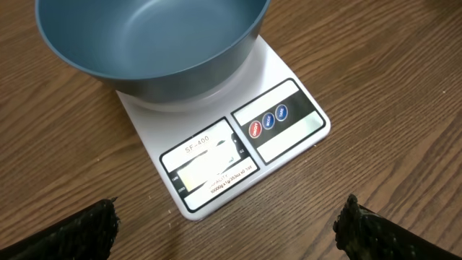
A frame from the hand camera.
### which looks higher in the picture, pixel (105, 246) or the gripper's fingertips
The gripper's fingertips

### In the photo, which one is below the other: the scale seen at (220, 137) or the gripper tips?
The gripper tips

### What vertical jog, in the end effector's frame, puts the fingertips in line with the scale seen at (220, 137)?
Down: 2.3 centimetres

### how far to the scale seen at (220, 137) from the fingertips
11.3 centimetres

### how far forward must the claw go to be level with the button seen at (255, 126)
11.7 centimetres

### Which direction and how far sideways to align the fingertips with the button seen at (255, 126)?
Right: 2.2 centimetres

